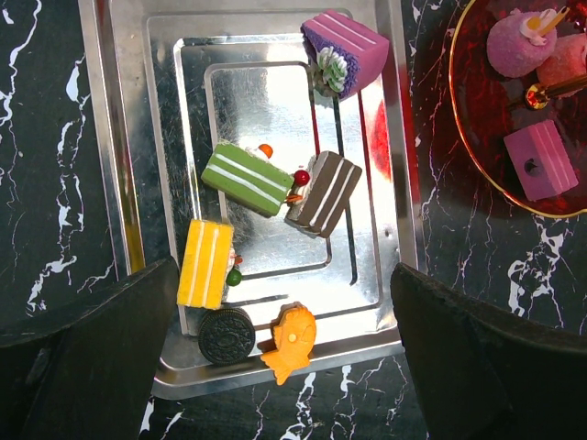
**I'd like the real length of the yellow sweet at x=206, y=256, please. (in cm) Just the number.**
6.4

**Determine whether the black cookie is narrower than 10 cm.**
Yes

**Planning a pinch grasp: is the yellow sweet at x=206, y=256 narrower than the 7 cm finger gap?**
Yes

**Kindly provide the distance between the yellow sweet at x=206, y=256 and the silver tray at x=186, y=77. (in cm) Just the number.**
14.5

**Need depth of the black cookie from the camera. (in cm) Just the number.**
28.5

